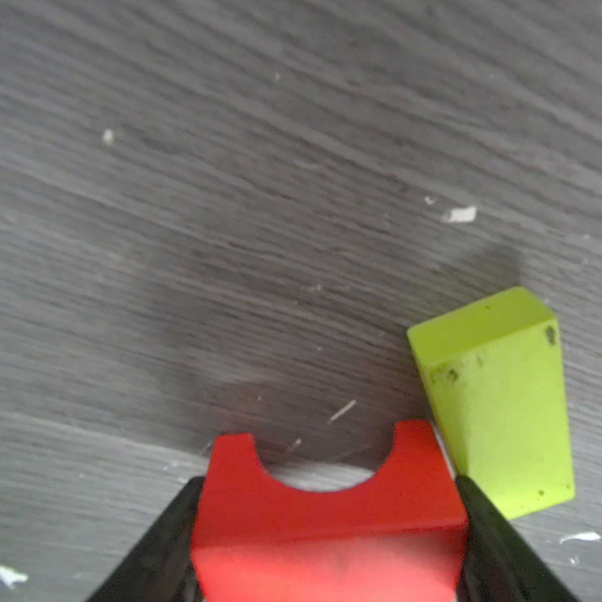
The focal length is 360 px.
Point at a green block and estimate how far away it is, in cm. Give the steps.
Pixel: (495, 411)
Edge pixels: (438, 429), (565, 385)
Apparent size = √((565 - 438)² + (429 - 385)²) = 134 px
Real size ≈ 3.0 cm
Depth = focal length · real size / apparent size = 360 · 3.0 / 134 = 8.1 cm
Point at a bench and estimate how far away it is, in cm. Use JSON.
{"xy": [134, 211], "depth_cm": 7.3}
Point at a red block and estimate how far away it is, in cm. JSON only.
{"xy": [324, 548], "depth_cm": 7.6}
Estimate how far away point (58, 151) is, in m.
0.067
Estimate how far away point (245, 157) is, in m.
0.070
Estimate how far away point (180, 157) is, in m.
0.069
